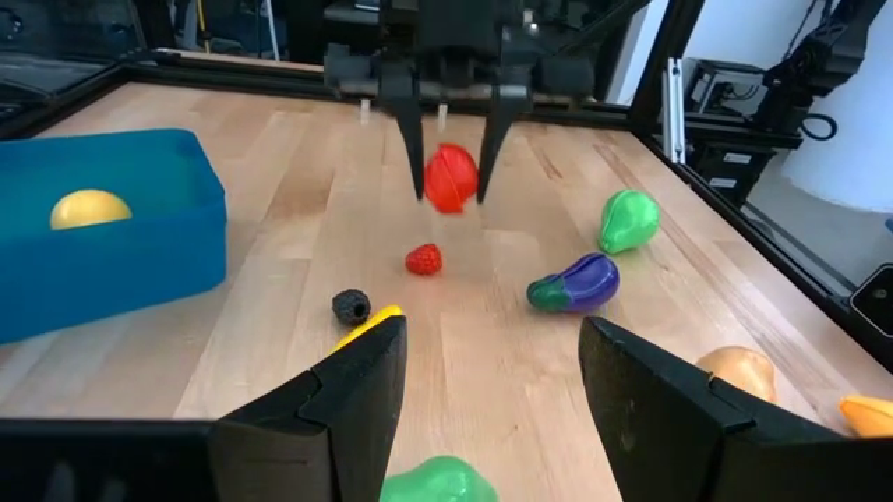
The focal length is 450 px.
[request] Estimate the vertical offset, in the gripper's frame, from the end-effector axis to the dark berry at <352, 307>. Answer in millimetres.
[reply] 70 mm down
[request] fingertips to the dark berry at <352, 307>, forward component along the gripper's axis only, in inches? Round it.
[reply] 6 in
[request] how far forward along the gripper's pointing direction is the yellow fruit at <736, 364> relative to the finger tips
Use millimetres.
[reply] 121 mm
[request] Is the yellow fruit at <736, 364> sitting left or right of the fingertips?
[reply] right
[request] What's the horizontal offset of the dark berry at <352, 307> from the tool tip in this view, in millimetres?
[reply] 71 mm left
